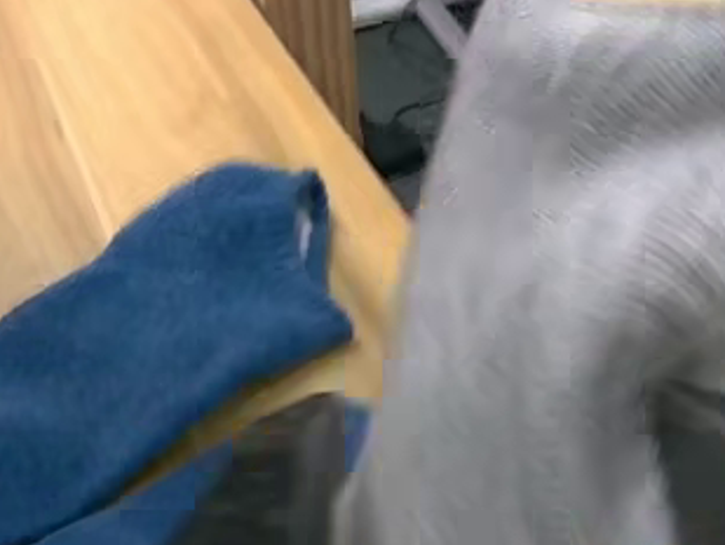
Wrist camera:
distance from the point at column 648, row 405 to the point at column 641, row 449 (millimeters) = 7
distance camera to the point at column 641, row 449 (millimeters) = 99
line length the point at column 606, row 184 to the point at column 622, row 517 (millimeters) = 37
camera-to-point at column 207, row 409 distance (millimeters) = 285
range the point at column 672, row 95 to the point at column 545, row 463 (millimeters) = 42
estimated depth of the point at column 545, row 463 (millimeters) = 98
distance from camera to the point at column 622, row 517 (millimeters) = 99
the point at column 606, row 184 z-depth (millimeters) = 96
